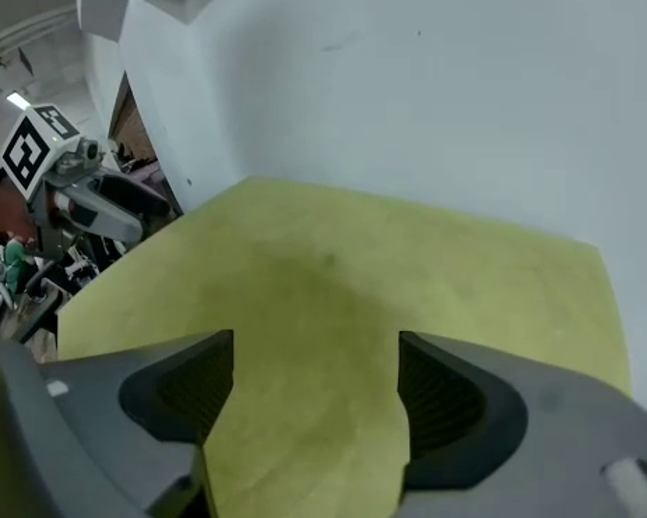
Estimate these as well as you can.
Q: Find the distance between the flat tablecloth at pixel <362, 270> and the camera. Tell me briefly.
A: From where the picture was taken, the flat tablecloth at pixel <362, 270> is about 26.5cm away.
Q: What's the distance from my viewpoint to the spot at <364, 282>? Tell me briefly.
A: The camera is separated from the spot at <364, 282> by 25.1cm.
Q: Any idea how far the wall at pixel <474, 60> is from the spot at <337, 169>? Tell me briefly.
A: The wall at pixel <474, 60> and the spot at <337, 169> are 36.0cm apart.
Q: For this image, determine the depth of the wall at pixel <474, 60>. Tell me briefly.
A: The distance between the lens and the wall at pixel <474, 60> is 19.1cm.
